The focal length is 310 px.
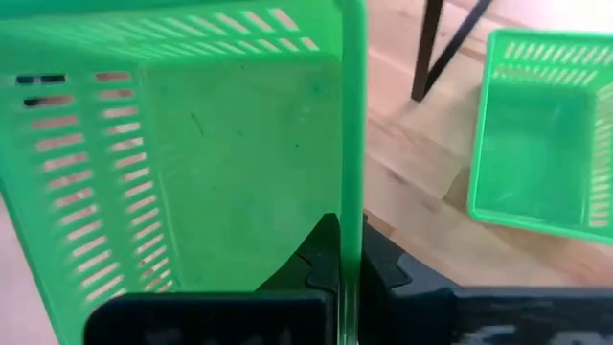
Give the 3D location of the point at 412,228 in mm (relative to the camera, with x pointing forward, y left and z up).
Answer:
(279, -88, -50)

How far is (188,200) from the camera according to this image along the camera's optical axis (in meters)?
0.17

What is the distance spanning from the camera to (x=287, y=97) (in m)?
0.15

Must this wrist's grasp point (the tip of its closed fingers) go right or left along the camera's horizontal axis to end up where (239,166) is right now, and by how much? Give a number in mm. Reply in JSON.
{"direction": "left", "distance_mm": 48}

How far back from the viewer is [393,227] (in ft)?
0.93

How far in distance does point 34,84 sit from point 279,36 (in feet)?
0.30

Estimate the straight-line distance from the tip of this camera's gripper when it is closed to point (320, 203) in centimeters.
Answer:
4.7

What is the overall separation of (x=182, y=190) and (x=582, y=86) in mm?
334

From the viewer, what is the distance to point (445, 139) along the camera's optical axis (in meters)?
0.29

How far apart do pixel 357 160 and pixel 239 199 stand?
0.343 ft

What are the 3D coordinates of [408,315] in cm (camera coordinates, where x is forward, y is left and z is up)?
(5.2, -1.6, -2.4)

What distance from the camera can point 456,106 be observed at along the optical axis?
0.29 metres

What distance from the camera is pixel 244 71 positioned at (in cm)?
14.5

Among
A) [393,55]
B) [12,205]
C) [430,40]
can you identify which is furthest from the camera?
[393,55]

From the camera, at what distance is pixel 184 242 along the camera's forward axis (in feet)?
0.56

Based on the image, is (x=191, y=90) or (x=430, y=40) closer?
(x=191, y=90)

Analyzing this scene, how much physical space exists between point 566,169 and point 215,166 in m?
0.29

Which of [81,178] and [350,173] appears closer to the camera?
[350,173]

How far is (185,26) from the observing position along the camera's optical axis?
110 millimetres

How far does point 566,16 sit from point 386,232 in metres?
0.27

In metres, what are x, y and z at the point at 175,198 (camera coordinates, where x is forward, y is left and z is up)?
(0.168, 0.075, -0.014)

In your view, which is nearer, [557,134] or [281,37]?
[281,37]

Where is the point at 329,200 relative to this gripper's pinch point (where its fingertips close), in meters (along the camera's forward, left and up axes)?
(0.047, 0.003, 0.005)

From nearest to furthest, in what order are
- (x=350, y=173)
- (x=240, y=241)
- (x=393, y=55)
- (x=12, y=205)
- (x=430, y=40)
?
(x=350, y=173)
(x=12, y=205)
(x=240, y=241)
(x=430, y=40)
(x=393, y=55)

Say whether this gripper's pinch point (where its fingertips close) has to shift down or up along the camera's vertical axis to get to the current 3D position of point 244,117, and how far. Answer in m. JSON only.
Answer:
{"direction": "up", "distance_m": 0.045}

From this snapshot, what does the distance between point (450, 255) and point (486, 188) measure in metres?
0.07

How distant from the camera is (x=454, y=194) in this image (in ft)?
0.91
